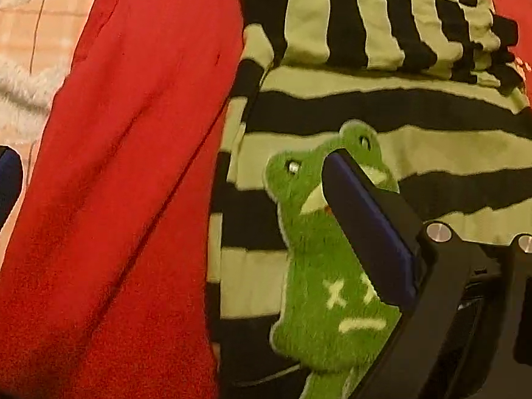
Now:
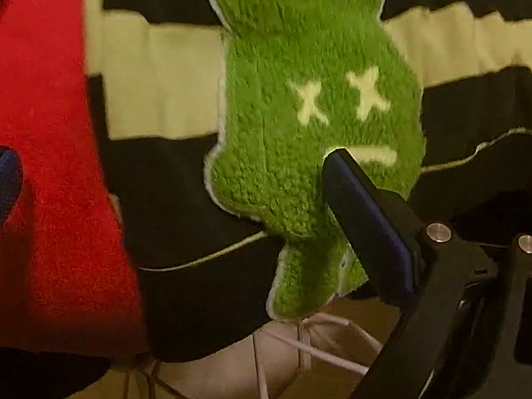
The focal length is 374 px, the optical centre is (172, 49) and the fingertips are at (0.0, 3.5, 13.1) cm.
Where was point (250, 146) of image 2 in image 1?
[297, 321]
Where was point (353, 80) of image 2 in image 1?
[365, 278]
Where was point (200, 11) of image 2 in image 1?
[275, 242]
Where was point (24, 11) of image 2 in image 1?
[167, 239]
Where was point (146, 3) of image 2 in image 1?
[245, 239]
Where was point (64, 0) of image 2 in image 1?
[194, 237]
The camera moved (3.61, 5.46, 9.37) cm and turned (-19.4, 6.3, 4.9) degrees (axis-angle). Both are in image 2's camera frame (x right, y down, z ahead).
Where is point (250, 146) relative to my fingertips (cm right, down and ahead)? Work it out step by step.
In image 1: (297, 321)
Lens distortion: too large to triangulate
Depth by eye ≈ 12.1 cm
Right of the camera ≈ 2.6 cm
Down from the camera ≈ 3.3 cm
From the fingertips = (right, down, depth) − fingertips = (2.6, 3.3, 12.1) − (0.0, 3.5, 13.1) = (2.6, -0.2, -1.0) cm
If I closed now, would that point be between the fingertips? maybe
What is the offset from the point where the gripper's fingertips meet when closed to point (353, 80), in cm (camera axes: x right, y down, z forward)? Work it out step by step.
In image 1: (365, 278)
Lens distortion: too large to triangulate
Depth by eye ≈ 14.2 cm
Right of the camera ≈ 7.5 cm
Down from the camera ≈ 1.3 cm
From the fingertips = (right, down, depth) − fingertips = (7.5, 1.3, 14.2) − (0.0, 3.5, 13.1) = (7.5, -2.2, 1.1) cm
If I closed now, would that point be between the fingertips? no
